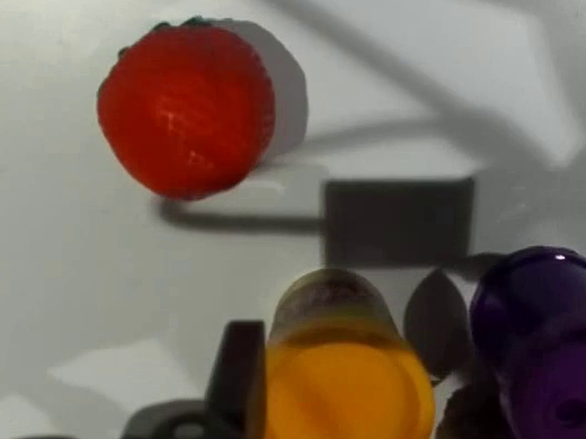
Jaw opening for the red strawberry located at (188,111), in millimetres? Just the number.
46
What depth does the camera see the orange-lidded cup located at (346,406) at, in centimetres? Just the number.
21.1
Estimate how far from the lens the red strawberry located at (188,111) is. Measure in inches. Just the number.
7.8
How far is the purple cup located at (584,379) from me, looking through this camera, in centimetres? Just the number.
21.1
